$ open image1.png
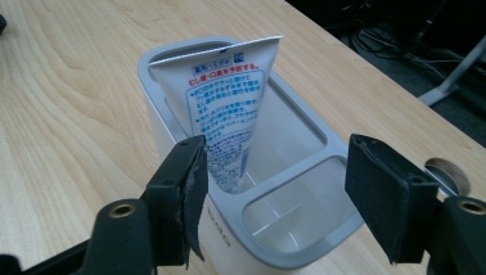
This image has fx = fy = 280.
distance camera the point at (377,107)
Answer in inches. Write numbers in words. fourteen inches
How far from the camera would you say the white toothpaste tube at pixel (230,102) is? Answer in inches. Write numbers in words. five inches
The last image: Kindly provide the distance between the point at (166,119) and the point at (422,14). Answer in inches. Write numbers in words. eighty-two inches
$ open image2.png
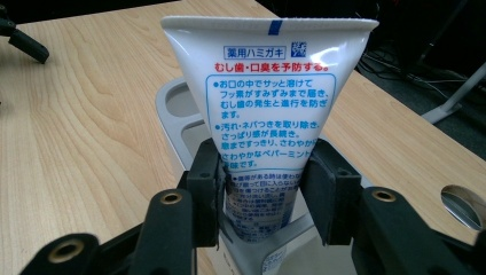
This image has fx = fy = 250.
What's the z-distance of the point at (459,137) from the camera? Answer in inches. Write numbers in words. fifty-two inches
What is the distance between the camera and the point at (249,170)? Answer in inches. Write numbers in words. three inches
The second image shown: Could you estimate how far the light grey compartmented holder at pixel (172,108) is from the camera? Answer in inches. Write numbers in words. six inches
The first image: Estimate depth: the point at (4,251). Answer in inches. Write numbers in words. eight inches
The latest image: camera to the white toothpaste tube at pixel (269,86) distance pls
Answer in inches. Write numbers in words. three inches
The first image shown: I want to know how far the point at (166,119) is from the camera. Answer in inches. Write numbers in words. five inches
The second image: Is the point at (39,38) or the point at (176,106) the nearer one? the point at (176,106)
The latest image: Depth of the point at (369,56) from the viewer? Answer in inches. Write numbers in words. sixty-nine inches
